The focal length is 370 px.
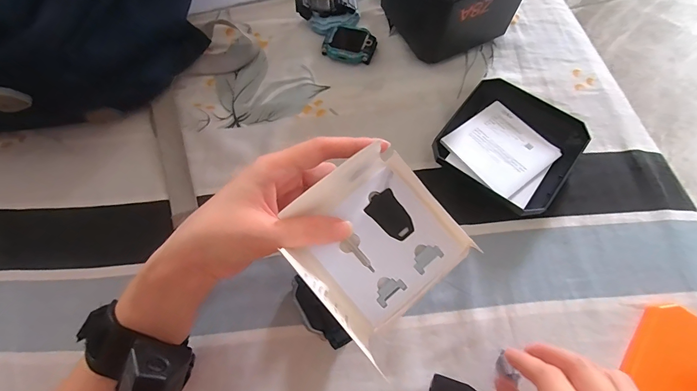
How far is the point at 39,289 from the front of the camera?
304mm

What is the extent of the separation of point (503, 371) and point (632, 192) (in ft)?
0.64

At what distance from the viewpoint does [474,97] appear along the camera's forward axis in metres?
0.36

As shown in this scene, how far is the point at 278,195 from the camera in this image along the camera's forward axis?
0.23 metres

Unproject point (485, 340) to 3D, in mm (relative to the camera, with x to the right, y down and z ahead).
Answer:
(104, 110, 284)

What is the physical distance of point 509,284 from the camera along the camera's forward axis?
0.976 feet

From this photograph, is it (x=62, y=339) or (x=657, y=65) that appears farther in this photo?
(x=657, y=65)

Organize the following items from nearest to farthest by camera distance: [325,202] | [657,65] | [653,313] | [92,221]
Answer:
[325,202] → [653,313] → [92,221] → [657,65]

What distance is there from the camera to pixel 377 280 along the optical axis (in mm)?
240

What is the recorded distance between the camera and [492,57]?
1.256 feet

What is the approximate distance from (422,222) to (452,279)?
7.9 cm

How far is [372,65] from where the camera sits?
1.262 feet

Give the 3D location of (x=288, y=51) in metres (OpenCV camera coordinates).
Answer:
(-0.065, -0.156, 0.390)

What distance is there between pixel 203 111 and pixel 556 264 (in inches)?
13.93

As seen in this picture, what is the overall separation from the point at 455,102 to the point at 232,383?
1.037 ft

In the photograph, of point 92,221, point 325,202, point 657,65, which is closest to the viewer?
point 325,202

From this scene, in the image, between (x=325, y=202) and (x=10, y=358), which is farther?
(x=10, y=358)

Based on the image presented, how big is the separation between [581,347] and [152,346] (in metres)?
0.30

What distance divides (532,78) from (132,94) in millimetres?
392

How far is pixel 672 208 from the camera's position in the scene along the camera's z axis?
1.058ft

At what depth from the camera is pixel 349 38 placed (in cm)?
38.2

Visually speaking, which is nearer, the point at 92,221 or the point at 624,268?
the point at 624,268

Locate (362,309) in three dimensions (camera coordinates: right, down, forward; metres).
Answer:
(0.009, 0.073, 0.235)
